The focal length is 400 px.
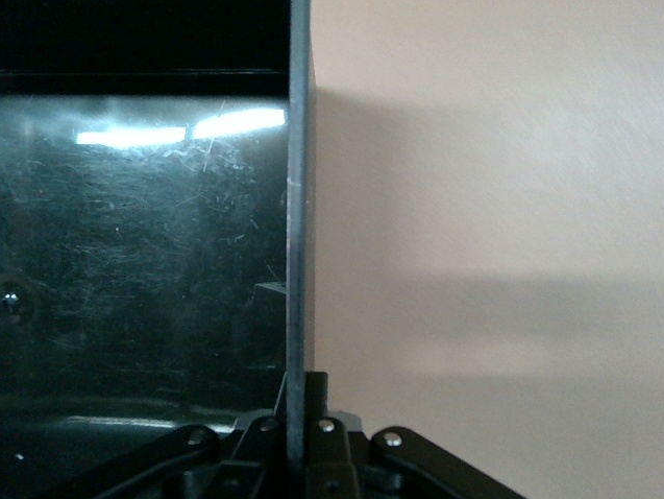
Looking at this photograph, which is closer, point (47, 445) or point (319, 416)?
point (319, 416)

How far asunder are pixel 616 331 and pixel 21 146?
1.001ft

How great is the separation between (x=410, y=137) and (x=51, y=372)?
212 mm

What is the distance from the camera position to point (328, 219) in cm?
20.0

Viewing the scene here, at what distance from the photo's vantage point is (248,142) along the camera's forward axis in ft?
0.61

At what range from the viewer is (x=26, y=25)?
149 millimetres

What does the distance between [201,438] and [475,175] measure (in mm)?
163

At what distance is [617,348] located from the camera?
20.2 centimetres

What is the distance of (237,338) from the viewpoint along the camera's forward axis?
19.6 centimetres

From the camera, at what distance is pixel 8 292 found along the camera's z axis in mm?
198

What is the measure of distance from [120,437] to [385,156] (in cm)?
19.2

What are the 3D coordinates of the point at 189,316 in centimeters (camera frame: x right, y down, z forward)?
(-6.9, 3.3, 19.5)

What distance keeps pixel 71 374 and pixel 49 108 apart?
0.423 ft

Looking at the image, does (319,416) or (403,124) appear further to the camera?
(403,124)

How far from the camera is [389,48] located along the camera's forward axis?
19.2 cm

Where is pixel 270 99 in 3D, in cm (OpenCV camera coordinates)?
(-2.8, -6.8, 18.4)

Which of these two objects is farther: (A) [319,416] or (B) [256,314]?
(B) [256,314]

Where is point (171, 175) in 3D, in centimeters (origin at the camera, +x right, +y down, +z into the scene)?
(-7.5, -3.4, 18.9)

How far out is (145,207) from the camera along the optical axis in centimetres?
19.1

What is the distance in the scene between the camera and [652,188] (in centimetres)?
19.5

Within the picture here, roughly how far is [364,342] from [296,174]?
0.13 metres
